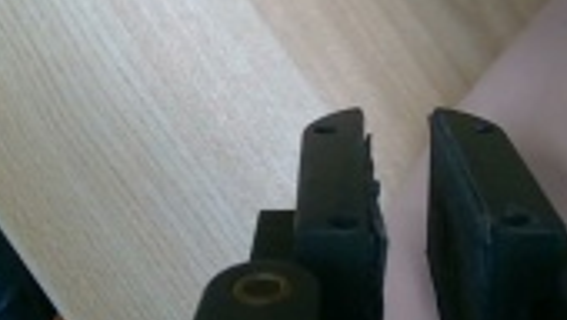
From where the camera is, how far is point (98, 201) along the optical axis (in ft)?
0.576

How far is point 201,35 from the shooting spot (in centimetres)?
16.6

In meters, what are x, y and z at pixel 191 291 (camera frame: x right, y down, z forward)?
(-0.021, 0.031, 0.174)

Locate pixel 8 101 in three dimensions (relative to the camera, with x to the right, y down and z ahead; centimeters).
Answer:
(-6.5, -1.4, 17.7)

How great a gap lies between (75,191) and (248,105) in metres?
0.047

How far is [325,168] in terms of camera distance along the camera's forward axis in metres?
0.089

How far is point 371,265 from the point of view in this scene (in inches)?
3.01

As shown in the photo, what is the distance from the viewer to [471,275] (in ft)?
0.255

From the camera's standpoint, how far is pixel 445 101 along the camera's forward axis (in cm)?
15.7

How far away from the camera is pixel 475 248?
77mm

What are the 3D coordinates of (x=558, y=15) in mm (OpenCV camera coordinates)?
(57, -30, 144)

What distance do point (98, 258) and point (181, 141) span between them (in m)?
0.035

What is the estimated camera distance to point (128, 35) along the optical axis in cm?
16.9

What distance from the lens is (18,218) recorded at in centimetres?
18.0

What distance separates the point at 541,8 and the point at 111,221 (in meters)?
0.109

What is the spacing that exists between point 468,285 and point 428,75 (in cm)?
8.5

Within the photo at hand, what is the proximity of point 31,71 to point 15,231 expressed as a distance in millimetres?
39

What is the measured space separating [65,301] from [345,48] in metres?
0.091
